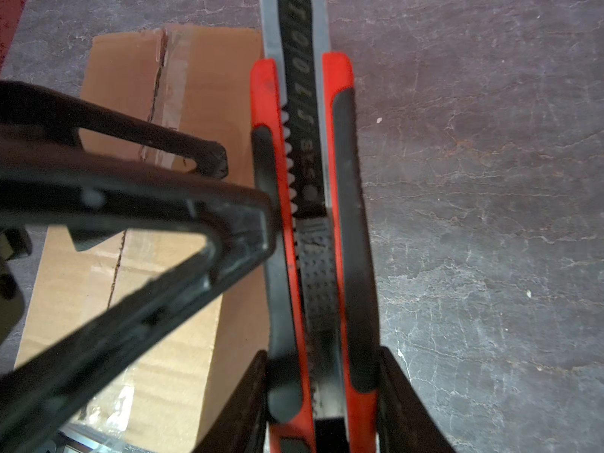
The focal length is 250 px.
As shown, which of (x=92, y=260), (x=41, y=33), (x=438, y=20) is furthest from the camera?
(x=41, y=33)

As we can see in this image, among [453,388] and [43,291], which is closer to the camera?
[43,291]

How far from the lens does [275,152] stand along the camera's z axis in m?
0.07

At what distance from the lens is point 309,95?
0.234 ft

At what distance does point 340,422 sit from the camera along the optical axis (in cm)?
6.4

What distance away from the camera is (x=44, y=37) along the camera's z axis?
0.46 m

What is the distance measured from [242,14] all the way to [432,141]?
0.32 meters

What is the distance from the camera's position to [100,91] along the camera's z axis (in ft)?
0.60

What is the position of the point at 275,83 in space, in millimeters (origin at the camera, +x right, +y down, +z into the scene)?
(-7, -36, 69)

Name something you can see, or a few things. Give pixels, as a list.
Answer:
- red-and-black utility knife (312, 235)

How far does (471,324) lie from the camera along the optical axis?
0.823 ft

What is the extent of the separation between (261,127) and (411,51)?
32.5 centimetres

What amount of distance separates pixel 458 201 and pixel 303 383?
0.27 m

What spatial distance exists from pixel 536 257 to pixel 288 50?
306mm

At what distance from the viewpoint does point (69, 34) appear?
0.45 meters

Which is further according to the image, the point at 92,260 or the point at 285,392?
the point at 92,260

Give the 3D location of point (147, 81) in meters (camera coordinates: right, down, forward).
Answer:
(-0.101, -0.090, 0.172)

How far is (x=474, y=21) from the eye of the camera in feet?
0.94
